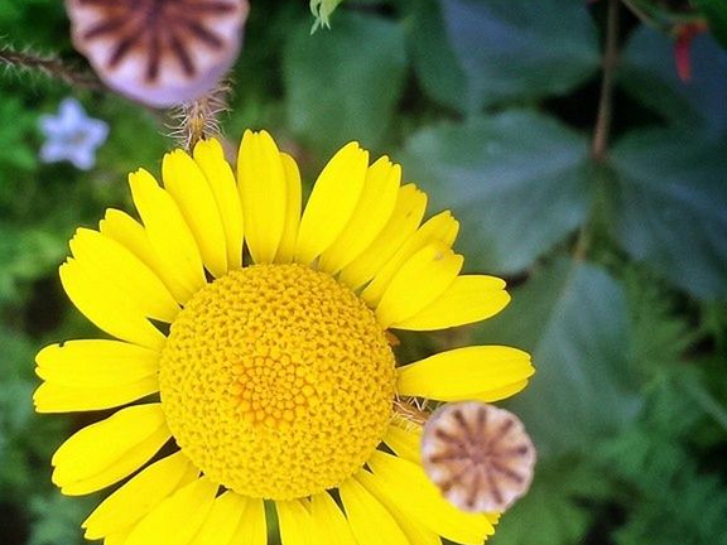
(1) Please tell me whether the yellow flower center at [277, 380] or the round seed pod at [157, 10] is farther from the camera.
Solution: the yellow flower center
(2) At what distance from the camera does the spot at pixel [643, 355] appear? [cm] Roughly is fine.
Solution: 19 centimeters
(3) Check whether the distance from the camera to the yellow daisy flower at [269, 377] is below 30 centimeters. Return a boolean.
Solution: true
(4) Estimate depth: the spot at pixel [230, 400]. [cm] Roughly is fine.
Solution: 13 centimeters
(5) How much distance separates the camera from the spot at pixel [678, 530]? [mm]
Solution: 176 millimeters
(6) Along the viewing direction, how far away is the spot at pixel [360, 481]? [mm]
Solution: 137 millimeters
